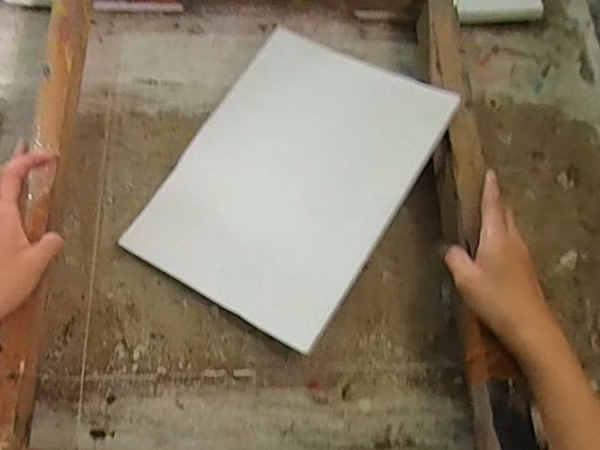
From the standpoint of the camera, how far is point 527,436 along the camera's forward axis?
1.280 feet

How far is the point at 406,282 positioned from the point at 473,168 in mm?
115

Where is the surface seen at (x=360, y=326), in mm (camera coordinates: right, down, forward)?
(51, 89, 450)

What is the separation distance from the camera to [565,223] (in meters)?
0.519

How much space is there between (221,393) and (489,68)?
44.2 cm

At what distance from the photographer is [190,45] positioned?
551 millimetres

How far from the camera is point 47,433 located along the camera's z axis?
1.230ft

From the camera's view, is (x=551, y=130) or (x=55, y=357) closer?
(x=55, y=357)

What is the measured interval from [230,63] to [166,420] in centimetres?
36.2

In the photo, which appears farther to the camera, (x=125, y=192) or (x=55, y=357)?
(x=125, y=192)

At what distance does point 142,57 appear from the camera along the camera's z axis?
0.536 meters

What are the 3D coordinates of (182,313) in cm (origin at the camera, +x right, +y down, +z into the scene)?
(-10.3, 7.7, 43.1)

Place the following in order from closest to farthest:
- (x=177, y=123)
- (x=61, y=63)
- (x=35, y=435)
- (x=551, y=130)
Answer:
(x=35, y=435)
(x=61, y=63)
(x=177, y=123)
(x=551, y=130)

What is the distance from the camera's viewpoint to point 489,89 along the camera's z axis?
57.4 cm

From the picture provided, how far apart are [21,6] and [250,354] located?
450 mm

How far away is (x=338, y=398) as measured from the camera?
0.424 meters

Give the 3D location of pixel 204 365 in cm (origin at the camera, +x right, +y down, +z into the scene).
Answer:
(-8.0, 11.8, 41.6)

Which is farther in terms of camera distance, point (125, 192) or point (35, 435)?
point (125, 192)

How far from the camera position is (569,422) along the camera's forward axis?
33.2 cm

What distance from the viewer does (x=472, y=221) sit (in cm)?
45.0

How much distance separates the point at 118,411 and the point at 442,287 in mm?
300

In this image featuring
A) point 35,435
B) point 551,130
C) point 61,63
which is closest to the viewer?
point 35,435

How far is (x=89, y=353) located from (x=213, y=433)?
0.400 ft
